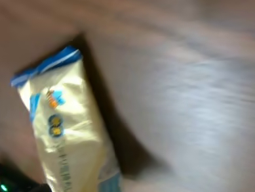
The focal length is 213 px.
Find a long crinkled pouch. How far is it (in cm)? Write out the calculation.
Pixel: (71, 150)
Edges: (41, 161), (108, 138)
Apparent size = sqrt((108 - 41)^2 + (161 - 138)^2) = 71 px
Real size: about 6.2 cm
Distance = focal length * real size / apparent size = 213 * 6.2 / 71 = 18.6 cm
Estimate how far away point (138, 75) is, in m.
0.172
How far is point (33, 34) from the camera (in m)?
0.196
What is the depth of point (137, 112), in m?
0.198
